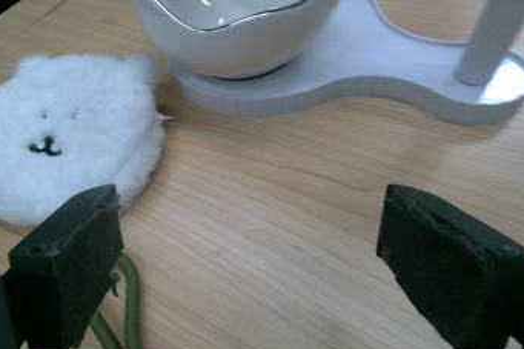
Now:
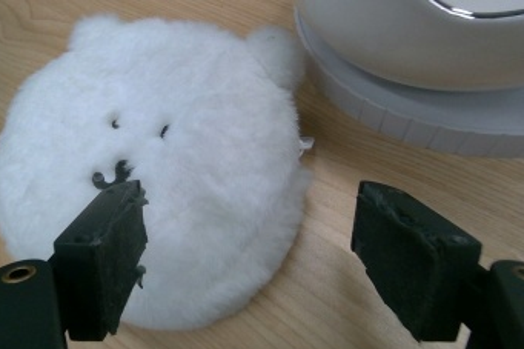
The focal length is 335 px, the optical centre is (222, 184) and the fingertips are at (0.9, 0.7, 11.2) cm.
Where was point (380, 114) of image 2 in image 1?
[207, 97]
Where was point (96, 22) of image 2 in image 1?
[32, 59]
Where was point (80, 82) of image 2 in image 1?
[21, 93]
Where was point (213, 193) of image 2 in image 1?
[101, 140]
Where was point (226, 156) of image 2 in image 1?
[109, 119]
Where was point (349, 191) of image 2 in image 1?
[195, 143]
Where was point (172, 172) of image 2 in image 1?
[79, 136]
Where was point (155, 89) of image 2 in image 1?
[70, 92]
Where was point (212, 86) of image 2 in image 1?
[103, 85]
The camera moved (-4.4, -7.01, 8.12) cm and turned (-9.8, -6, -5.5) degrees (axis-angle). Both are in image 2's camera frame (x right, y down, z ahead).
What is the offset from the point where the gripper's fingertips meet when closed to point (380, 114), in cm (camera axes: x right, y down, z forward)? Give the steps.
Same point in image 1: (207, 97)
Lens distortion: small
With the camera's turn undone = (207, 97) rotated by (9.8, 6, 5.5) degrees = (254, 33)
Shift in x = 254 - 380 = -126 px
Pixels from centre = 254 - 222 = 32 px
Depth = (focal length × move right - pixels from centre × move ahead) / shift = (335 × (-4.4) - 32 × 8.12) / (-126) = (-1474 - 259.84) / (-126) = -1733.84 / (-126) = 13.8 cm
Right of the camera = (x - centre x) × depth / focal length = (380 - 222) × 13.8 / 335 = 6.5 cm
Down from the camera = (y - centre y) × depth / focal length = (114 - 184) × 13.8 / 335 = -2.9 cm
Offset = (right, down, depth) - fingertips = (6.5, -2.9, 13.8) - (0.9, 0.7, 11.2) = (5.6, -3.6, 2.6) cm
Is that point where the fingertips would close? no
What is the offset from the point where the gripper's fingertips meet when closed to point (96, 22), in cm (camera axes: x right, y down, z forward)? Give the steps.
Same point in image 1: (32, 59)
Lens distortion: small
With the camera's turn undone = (32, 59) rotated by (9.8, 6, 5.5) degrees = (78, -20)
Shift in y = -20 - 22 = -42 px
Pixels from centre = -20 - 184 = -204 px
Depth = (focal length × move down - pixels from centre × move ahead) / shift = (335 × (-7.01) - (-204) × 8.12) / (-42) = (-2348.35 - (-1656.48)) / (-42) = -691.87 / (-42) = 16.5 cm
Right of the camera = (x - centre x) × depth / focal length = (96 - 222) × 16.5 / 335 = -6.2 cm
Down from the camera = (y - centre y) × depth / focal length = (22 - 184) × 16.5 / 335 = -8.0 cm
Offset = (right, down, depth) - fingertips = (-6.2, -8.0, 16.5) - (0.9, 0.7, 11.2) = (-7.1, -8.7, 5.3) cm
Is that point where the fingertips would close? no
